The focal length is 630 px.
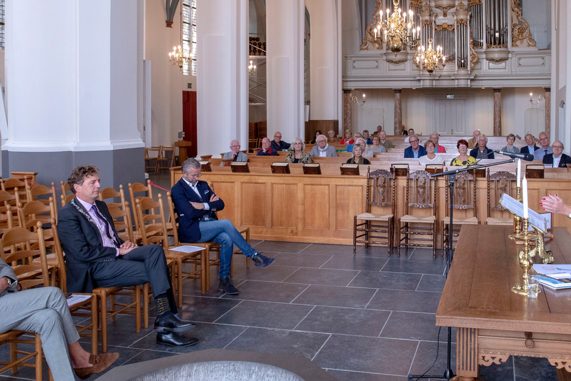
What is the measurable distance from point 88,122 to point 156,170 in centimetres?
1068

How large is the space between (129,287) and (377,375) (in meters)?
1.84

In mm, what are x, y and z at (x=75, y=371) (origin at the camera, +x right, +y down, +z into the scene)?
(-1196, 1029, 3577)

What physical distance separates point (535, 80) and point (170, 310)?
18.9 metres

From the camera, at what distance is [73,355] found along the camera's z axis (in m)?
3.49

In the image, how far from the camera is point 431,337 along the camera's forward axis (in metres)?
4.38

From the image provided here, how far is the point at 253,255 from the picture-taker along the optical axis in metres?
6.02

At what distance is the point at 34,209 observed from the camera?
4.69 meters

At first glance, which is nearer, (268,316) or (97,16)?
(268,316)

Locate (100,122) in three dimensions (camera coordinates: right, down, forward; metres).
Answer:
(-2.25, -0.83, 7.56)

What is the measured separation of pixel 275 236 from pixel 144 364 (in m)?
6.38

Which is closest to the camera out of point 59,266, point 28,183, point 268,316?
point 59,266

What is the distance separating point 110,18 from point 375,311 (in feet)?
15.7

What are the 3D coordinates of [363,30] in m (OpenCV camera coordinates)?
(2.81, -5.80, 22.67)

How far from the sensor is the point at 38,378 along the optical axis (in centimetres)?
341

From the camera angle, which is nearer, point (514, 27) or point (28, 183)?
point (28, 183)

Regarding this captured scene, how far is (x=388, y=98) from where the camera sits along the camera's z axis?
2338cm

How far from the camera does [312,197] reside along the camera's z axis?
7.98m

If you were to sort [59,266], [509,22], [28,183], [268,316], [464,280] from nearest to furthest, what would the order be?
[464,280] → [59,266] → [268,316] → [28,183] → [509,22]

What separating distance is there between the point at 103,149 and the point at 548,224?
5330 mm

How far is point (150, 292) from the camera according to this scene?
5.17 meters

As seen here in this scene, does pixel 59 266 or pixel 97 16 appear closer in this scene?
pixel 59 266

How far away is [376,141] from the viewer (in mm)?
12454
